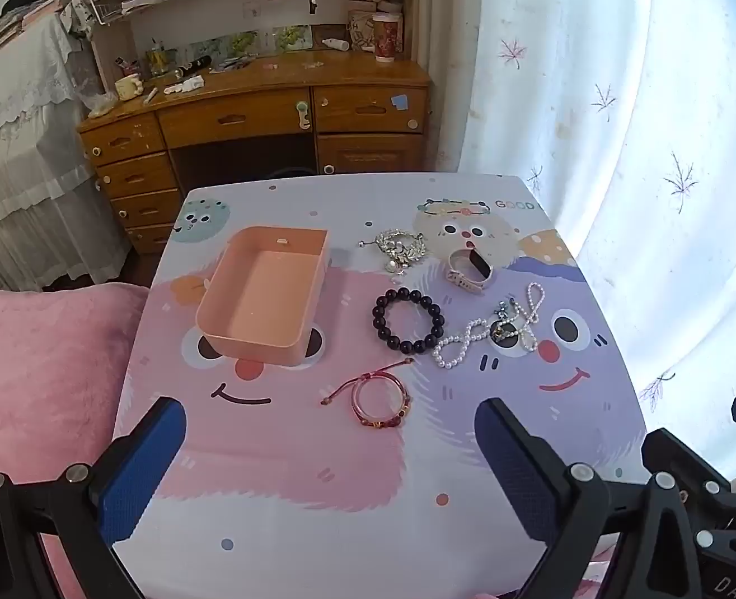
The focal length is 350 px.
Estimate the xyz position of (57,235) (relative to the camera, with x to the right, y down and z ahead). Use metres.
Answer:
(-1.261, -0.262, 0.965)

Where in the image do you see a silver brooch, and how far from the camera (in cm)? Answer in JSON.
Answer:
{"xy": [399, 249], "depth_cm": 49.2}

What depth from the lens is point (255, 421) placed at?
0.334m

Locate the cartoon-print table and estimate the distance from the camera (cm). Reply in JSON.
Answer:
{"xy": [313, 531], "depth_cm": 26.9}

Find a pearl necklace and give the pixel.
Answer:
(484,331)

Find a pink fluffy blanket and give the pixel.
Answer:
(5, 402)

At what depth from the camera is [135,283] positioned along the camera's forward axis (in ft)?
4.015

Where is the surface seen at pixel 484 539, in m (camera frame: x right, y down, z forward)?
(0.122, 0.235, 0.265)

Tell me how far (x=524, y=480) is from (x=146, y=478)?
105mm

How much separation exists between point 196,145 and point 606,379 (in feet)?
4.010

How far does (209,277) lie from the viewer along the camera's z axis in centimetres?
45.1

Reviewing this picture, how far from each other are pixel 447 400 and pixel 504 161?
55.7cm

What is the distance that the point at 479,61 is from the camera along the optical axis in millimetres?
533

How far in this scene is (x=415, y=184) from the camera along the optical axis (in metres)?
0.600

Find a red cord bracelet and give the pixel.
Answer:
[377,399]

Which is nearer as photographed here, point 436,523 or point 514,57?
point 436,523

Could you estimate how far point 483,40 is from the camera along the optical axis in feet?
1.626

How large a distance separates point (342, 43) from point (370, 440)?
1324 millimetres

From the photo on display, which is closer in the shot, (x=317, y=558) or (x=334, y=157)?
(x=317, y=558)

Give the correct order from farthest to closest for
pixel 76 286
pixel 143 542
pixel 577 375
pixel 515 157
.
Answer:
1. pixel 76 286
2. pixel 515 157
3. pixel 577 375
4. pixel 143 542

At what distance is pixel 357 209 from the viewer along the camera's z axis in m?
0.549

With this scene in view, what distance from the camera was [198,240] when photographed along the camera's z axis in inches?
19.57

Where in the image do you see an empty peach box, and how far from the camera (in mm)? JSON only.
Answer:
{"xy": [262, 296], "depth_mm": 433}
